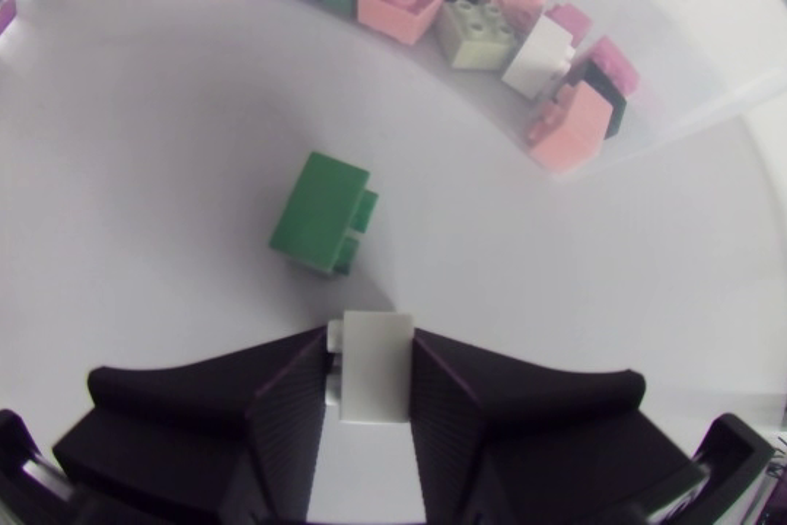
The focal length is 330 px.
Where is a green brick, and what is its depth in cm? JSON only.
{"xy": [324, 215], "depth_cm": 9.1}
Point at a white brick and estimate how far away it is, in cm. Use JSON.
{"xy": [375, 363], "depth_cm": 8.8}
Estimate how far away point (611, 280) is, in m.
0.130
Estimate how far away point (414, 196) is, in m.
0.128
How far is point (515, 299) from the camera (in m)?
0.124
